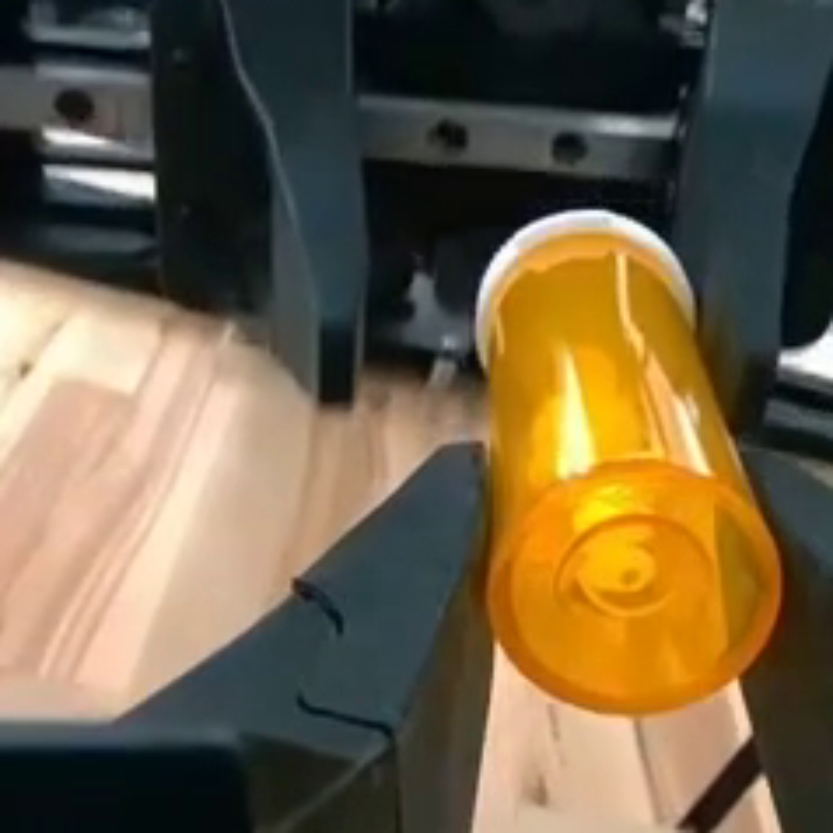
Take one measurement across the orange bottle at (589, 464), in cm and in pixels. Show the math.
Real size ≈ 2.1 cm
Opposite edges: (491, 467), (739, 460)
Size in pixels = sqrt((739 - 491)^2 + (467 - 460)^2) = 248 px
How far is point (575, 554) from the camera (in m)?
0.09
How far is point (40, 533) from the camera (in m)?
0.42
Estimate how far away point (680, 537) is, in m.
0.09
